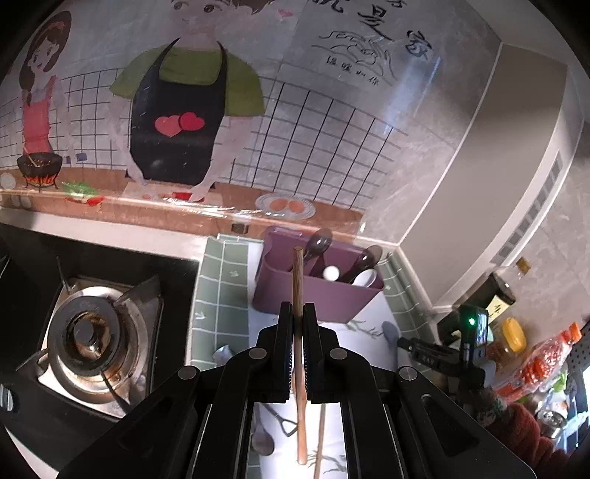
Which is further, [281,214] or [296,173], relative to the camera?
[281,214]

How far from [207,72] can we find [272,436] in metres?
0.504

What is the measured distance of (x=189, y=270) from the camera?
353 millimetres

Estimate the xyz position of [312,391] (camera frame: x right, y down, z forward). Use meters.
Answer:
(0.005, 0.045, 0.062)

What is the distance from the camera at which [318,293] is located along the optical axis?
316 mm

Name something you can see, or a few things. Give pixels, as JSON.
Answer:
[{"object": "purple utensil box", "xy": [313, 298]}, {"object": "gas stove", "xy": [88, 335]}, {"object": "wooden chopstick", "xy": [297, 280]}]

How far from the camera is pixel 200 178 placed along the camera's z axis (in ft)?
1.175

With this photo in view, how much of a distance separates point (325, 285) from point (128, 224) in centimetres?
40.1

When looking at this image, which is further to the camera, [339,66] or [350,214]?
[350,214]

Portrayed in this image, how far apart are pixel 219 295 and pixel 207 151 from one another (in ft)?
0.774

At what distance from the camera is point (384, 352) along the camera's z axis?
1.181ft

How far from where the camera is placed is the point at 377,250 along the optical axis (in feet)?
1.183

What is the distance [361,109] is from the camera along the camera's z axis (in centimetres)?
31.1

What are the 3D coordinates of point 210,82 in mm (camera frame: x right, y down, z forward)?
(-127, -246, 250)

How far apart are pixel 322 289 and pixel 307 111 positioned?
27.2 centimetres

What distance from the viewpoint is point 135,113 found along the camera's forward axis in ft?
0.816

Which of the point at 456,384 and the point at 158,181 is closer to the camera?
the point at 456,384

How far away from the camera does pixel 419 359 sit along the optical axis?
0.260 meters
